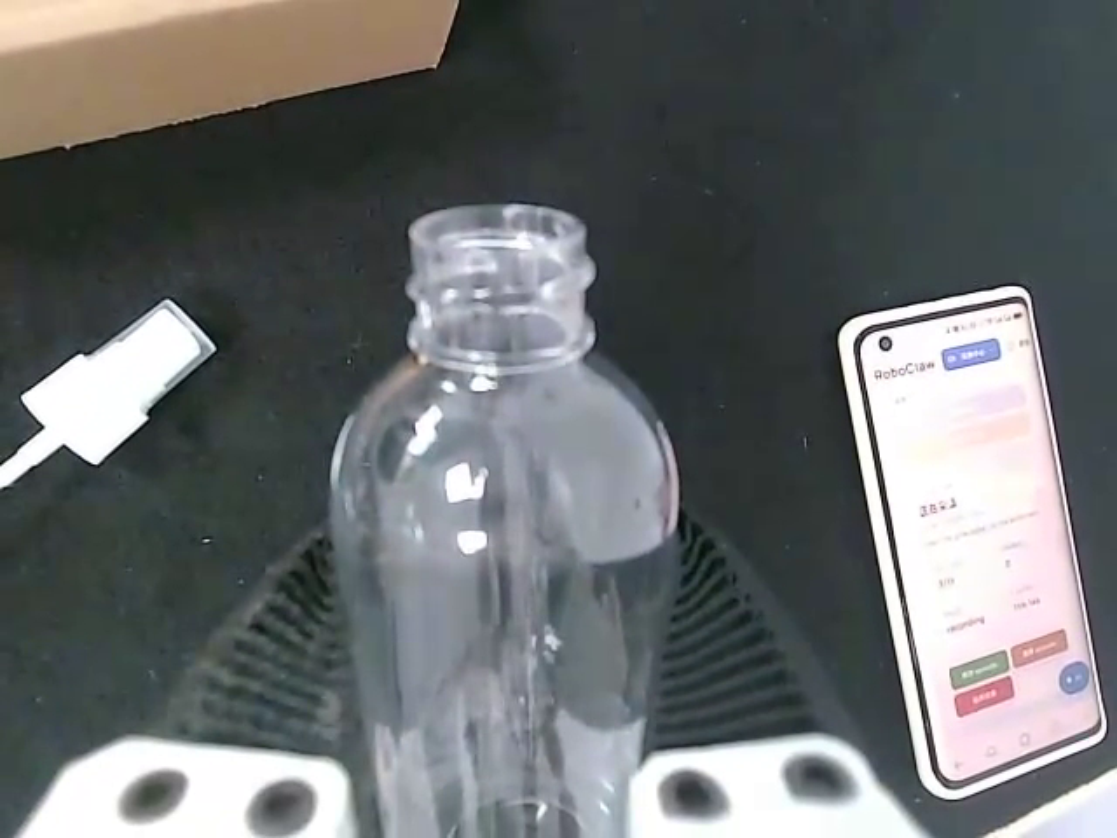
How long do you think the phone at <945, 374> is?
A. 16.7 centimetres
B. 28.3 centimetres
A. 16.7 centimetres
whats closer to the camera the brown cardboard box or the phone at <945, 374>
A. the phone
B. the brown cardboard box
B. the brown cardboard box
